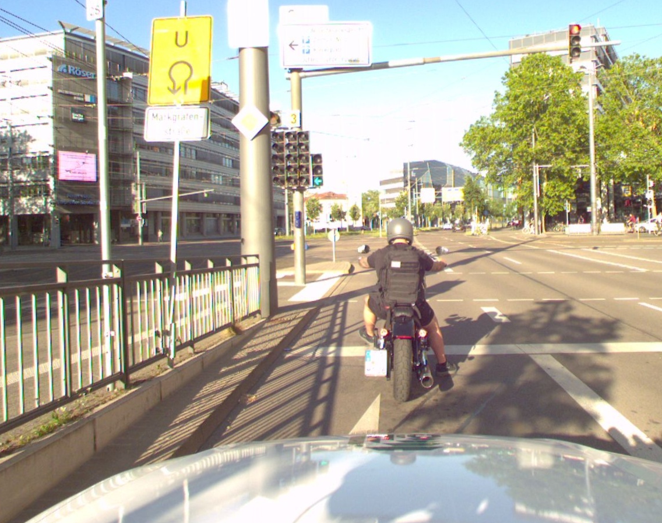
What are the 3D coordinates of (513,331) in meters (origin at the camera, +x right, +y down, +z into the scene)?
(2.56, 0.95, 7.66)

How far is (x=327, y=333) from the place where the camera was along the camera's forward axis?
796 cm

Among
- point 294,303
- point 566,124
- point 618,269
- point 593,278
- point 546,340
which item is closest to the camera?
point 546,340

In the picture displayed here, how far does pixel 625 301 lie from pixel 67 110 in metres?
71.1

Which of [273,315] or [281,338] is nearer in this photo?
[281,338]

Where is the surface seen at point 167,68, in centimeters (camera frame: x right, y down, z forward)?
(-154, -184, 550)

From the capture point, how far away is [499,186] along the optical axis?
70881 mm

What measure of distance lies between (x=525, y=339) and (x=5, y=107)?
252 feet

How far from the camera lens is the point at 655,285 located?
1250 centimetres

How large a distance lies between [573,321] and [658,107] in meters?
59.8

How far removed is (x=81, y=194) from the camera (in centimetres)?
6904

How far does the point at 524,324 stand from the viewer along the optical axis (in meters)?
8.21

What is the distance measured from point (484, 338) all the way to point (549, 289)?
5801 mm

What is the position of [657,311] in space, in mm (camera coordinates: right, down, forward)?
(5420, 828, 8909)

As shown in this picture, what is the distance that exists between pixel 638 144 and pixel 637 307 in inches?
2183

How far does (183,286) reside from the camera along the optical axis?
14578 millimetres

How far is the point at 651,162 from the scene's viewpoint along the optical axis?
5498cm

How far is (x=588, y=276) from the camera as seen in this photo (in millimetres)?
14786

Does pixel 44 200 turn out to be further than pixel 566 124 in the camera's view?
Yes

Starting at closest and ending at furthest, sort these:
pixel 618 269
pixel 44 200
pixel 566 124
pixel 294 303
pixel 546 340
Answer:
pixel 546 340
pixel 294 303
pixel 618 269
pixel 566 124
pixel 44 200

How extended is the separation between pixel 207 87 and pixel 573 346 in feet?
16.5

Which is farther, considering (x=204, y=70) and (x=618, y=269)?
(x=618, y=269)

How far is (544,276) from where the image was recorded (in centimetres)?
1510
